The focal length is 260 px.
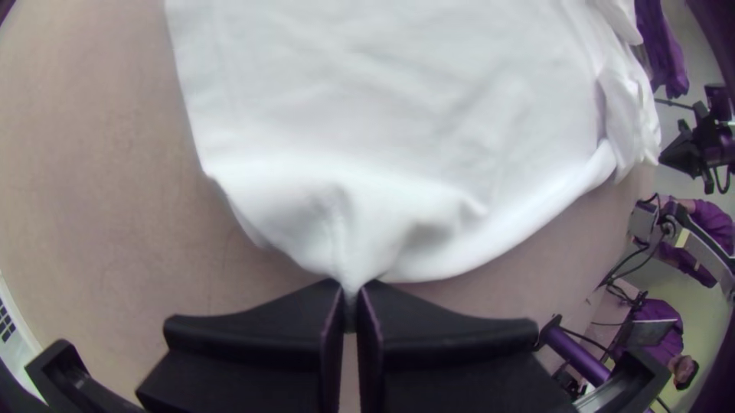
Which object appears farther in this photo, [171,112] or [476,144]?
[476,144]

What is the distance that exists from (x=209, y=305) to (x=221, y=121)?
0.327 feet

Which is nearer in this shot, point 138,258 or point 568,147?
point 138,258

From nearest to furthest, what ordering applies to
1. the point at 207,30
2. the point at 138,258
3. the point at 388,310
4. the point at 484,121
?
the point at 388,310 < the point at 207,30 < the point at 138,258 < the point at 484,121

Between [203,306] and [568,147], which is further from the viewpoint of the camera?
[568,147]

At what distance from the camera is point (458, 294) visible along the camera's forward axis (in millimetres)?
173

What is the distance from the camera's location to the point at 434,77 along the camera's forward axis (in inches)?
4.87

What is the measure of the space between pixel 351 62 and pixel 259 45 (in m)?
0.044

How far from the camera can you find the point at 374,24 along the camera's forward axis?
108 mm

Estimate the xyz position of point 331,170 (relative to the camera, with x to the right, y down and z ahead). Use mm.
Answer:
(-8, -19, 119)

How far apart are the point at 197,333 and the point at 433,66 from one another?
14.9 cm

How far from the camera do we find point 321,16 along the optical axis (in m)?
0.101

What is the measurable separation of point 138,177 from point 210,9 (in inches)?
3.55

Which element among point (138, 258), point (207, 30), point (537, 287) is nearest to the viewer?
point (207, 30)

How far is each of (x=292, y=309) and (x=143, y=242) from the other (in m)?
0.107

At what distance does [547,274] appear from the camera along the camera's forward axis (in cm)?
20.7

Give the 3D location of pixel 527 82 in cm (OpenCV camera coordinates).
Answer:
(12.7, -9.1, 13.9)

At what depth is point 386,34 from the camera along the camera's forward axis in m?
0.111

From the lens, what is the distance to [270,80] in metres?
0.106

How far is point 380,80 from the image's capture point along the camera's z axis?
0.118 meters

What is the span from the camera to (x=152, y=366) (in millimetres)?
131

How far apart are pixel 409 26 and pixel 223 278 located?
0.167 meters

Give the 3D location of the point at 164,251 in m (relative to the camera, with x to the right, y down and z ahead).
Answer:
(-0.097, 0.021, 0.114)
